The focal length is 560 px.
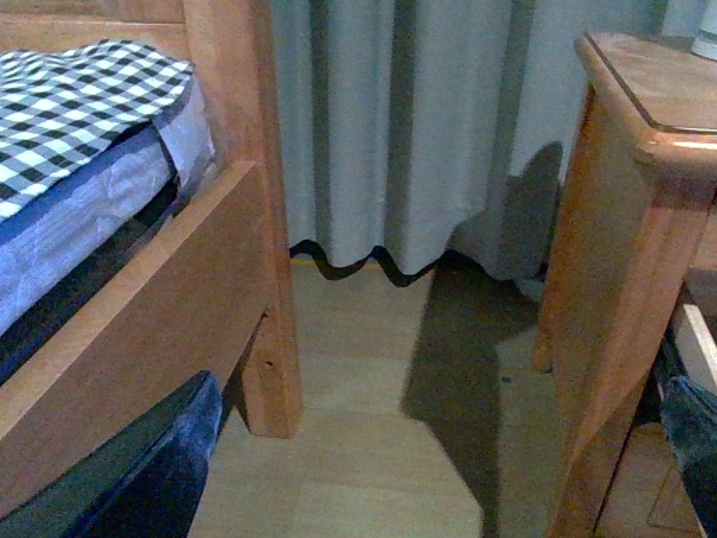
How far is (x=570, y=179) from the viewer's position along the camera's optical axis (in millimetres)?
643

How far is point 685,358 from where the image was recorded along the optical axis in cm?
34.4

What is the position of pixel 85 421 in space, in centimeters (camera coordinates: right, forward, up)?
(-14.1, 29.3, -7.9)

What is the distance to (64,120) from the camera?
353mm

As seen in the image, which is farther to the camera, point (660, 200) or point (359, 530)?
point (359, 530)

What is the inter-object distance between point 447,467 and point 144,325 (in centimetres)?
48.5

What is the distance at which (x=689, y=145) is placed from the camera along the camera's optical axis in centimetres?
30.9

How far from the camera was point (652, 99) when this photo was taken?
0.37 metres

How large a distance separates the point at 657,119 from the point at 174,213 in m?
0.35

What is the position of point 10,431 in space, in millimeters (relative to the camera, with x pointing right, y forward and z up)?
(-150, 245, -70)

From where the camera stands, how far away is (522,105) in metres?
0.84

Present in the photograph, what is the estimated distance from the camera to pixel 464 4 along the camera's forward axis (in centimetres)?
80.1

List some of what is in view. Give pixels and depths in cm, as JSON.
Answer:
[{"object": "wooden bed frame post", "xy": [241, 89], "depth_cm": 49.1}, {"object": "nightstand", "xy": [641, 285], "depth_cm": 37.6}, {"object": "checked mattress", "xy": [28, 117], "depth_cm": 34.3}]

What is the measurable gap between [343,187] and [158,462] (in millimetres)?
896

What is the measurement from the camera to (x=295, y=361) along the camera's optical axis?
2.303 ft

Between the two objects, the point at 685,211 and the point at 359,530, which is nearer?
the point at 685,211

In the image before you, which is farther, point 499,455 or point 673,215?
point 499,455

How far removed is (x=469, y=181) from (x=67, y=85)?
70.0cm
